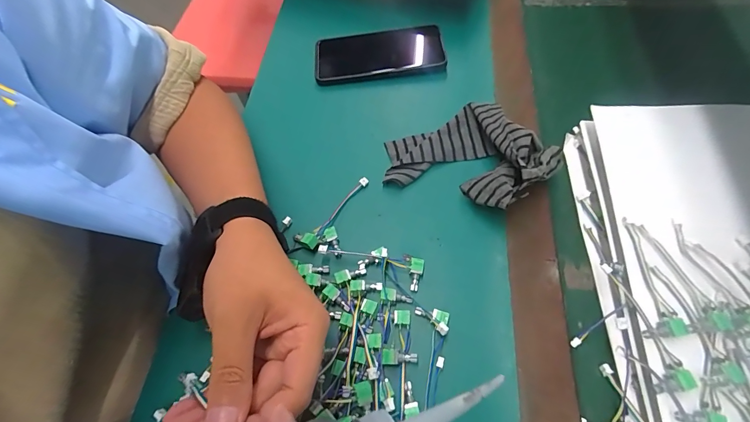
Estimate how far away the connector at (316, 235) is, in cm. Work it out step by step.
Edge pixels: (298, 244), (368, 182)
Physical span across the view ≈ 9.3 cm
Span in pixels = √((368 - 298)² + (244 - 182)²) = 94 px
Focal length ≈ 360 px
Depth = focal length × physical span / span in pixels = 360 × 9.3 / 94 = 35.6 cm
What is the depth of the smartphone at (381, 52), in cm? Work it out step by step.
Edge pixels: (315, 63), (443, 47)
Physical span across the view ≈ 16.5 cm
Span in pixels = √((443 - 315)² + (63 - 47)²) = 129 px
Depth = focal length × physical span / span in pixels = 360 × 16.5 / 129 = 46.0 cm
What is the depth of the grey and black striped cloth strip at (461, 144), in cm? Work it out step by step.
Edge pixels: (387, 142), (549, 178)
Physical span across the view ≈ 16.6 cm
Span in pixels = √((549 - 387)² + (178 - 142)²) = 166 px
Depth = focal length × physical span / span in pixels = 360 × 16.6 / 166 = 36.0 cm
